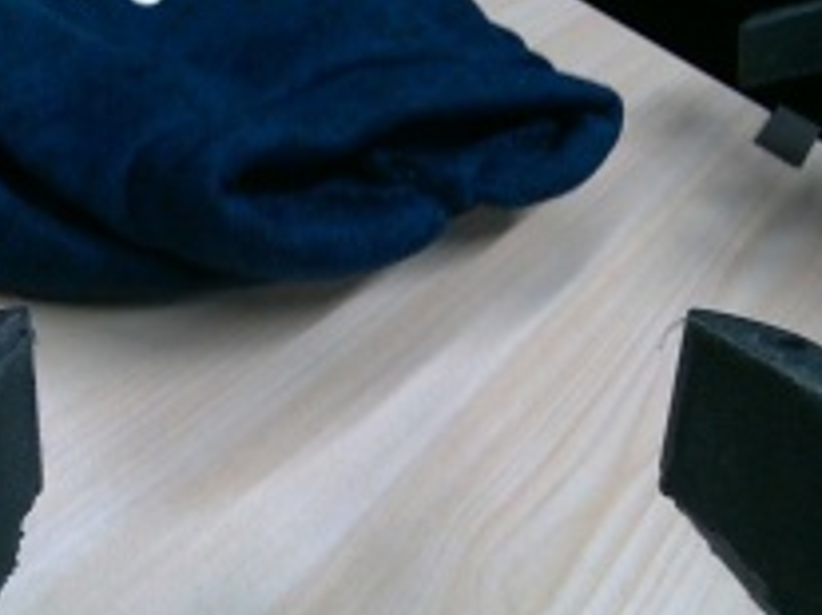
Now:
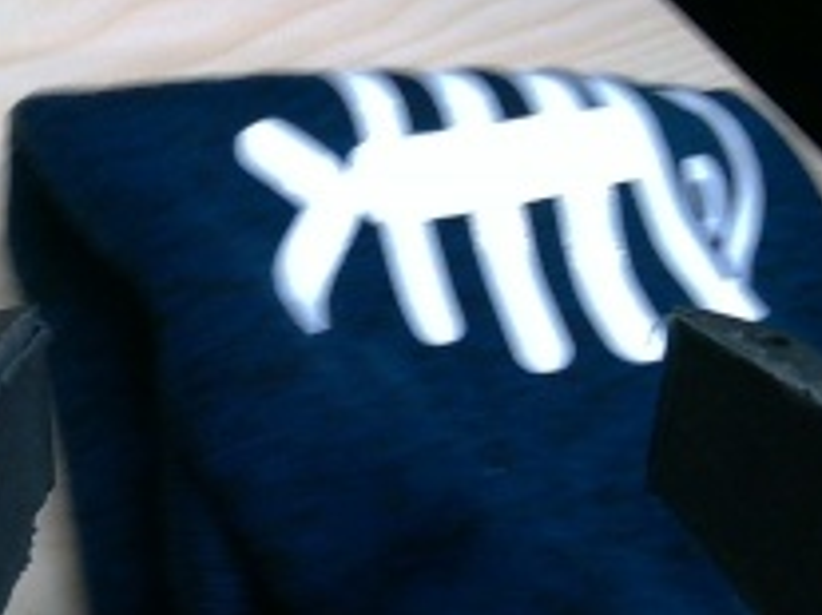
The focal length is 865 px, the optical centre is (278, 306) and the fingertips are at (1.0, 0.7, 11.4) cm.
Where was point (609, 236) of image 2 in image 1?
out of view
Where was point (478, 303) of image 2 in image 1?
out of view
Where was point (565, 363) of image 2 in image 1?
out of view
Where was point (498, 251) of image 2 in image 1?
out of view
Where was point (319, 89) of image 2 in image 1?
out of view
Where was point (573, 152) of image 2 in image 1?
out of view
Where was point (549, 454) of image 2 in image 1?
[154, 43]
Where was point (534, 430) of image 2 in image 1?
[142, 30]
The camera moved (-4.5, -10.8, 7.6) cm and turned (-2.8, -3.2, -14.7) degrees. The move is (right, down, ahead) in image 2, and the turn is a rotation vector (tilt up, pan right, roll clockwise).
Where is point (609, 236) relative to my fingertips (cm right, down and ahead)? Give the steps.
Same point in image 1: out of view, so can't triangulate
Depth: about 16.4 cm
Right of the camera = (x - centre x) * depth / focal length = (609 - 278) * 16.4 / 865 = 6.3 cm
Down from the camera = (y - centre y) * depth / focal length = (236 - 306) * 16.4 / 865 = -1.3 cm
From the fingertips = (right, down, depth) - fingertips = (6.3, -1.3, 16.4) - (1.0, 0.7, 11.4) = (5.3, -2.0, 5.0) cm
Is that point where the fingertips would close? no
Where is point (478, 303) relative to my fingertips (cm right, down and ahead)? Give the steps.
Same point in image 1: out of view, so can't triangulate
Depth: about 15.2 cm
Right of the camera = (x - centre x) * depth / focal length = (478 - 278) * 15.2 / 865 = 3.5 cm
Down from the camera = (y - centre y) * depth / focal length = (303 - 306) * 15.2 / 865 = -0.1 cm
From the fingertips = (right, down, depth) - fingertips = (3.5, -0.1, 15.2) - (1.0, 0.7, 11.4) = (2.5, -0.8, 3.8) cm
Is that point where the fingertips would close? no
